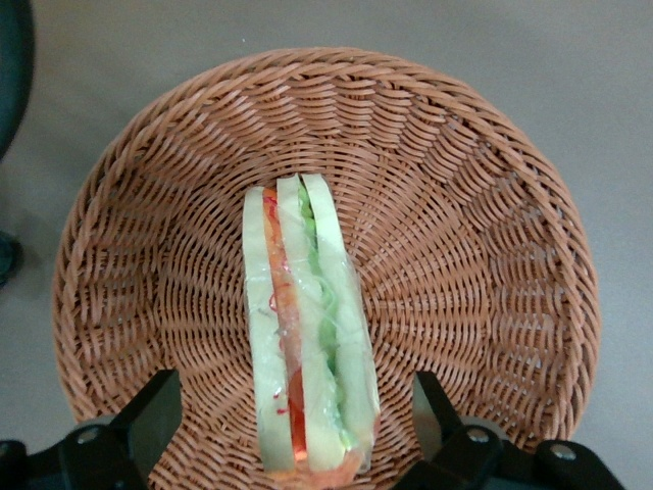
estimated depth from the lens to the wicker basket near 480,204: 22.8cm
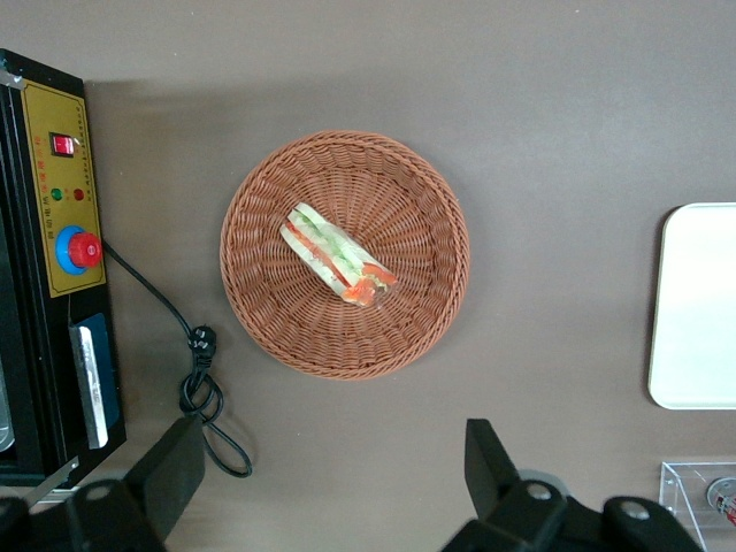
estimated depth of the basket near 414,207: 54.5cm
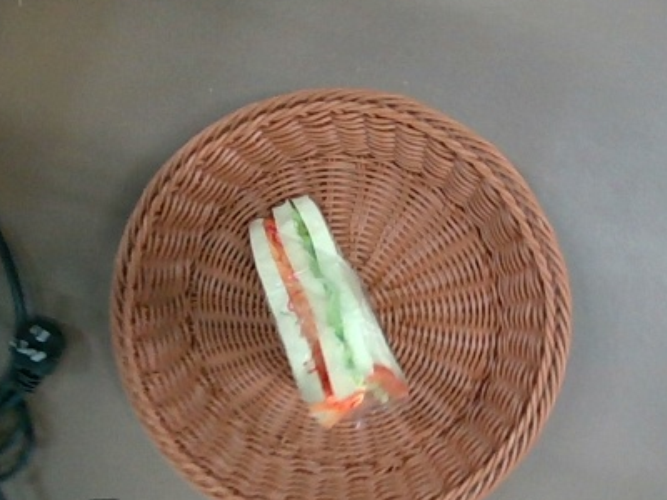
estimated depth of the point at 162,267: 44.0cm
